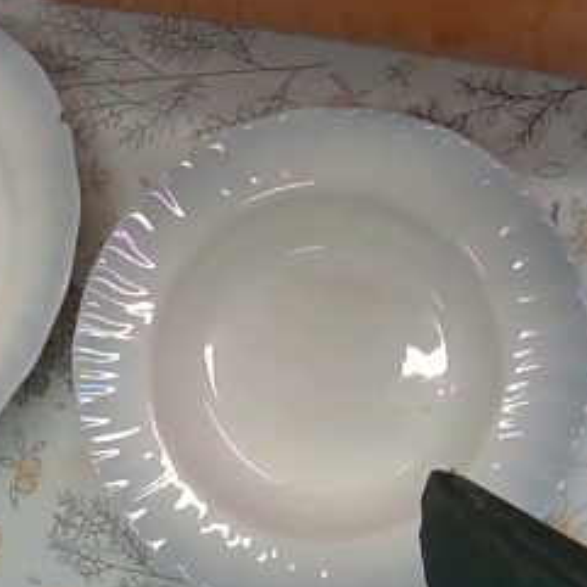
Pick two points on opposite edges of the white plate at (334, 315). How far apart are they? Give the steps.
Actual size ≈ 17.7 cm
Opposite edges: (129, 517), (536, 204)
Apparent size = sqrt((536 - 129)^2 + (517 - 204)^2) = 513 px
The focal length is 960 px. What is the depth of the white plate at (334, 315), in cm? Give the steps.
Distance = focal length * actual size / apparent size = 960 * 17.7 / 513 = 33.1 cm
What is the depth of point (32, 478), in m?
0.41
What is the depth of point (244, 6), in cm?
35.8
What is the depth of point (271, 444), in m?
0.36
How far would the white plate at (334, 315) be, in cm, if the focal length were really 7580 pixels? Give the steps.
Distance = focal length * actual size / apparent size = 7580 * 17.7 / 513 = 261.5 cm
